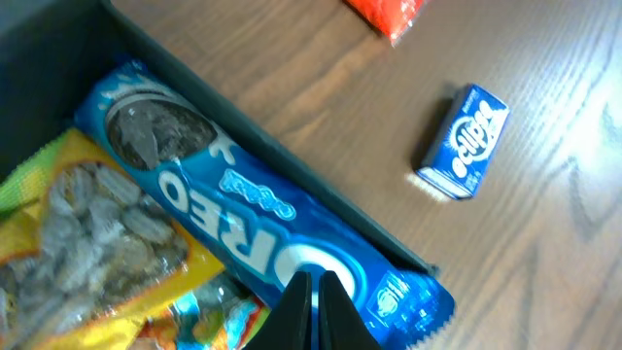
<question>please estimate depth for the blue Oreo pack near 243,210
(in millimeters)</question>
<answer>122 millimeters.</answer>
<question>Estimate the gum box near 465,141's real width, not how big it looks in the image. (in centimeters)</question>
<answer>4.1 centimeters.</answer>
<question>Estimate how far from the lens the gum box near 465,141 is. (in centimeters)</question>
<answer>21.4 centimeters.</answer>
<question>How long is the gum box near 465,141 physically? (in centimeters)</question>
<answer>8.2 centimeters.</answer>
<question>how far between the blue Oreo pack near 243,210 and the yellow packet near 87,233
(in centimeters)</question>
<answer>7.6 centimeters.</answer>
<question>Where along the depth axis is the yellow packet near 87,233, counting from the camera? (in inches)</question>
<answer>5.5 inches.</answer>
